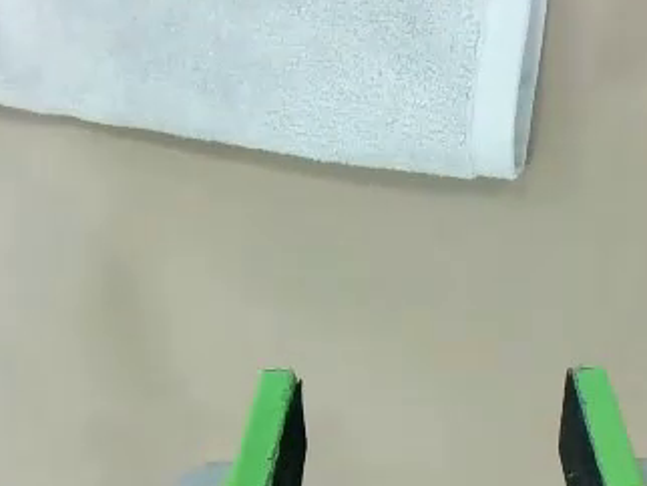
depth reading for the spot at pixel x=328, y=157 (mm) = 334
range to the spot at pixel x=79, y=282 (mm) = 421
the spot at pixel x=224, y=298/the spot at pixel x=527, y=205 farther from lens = spot at pixel x=224, y=298
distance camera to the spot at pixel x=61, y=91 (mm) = 396
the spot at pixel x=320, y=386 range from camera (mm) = 364
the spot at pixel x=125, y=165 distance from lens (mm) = 386
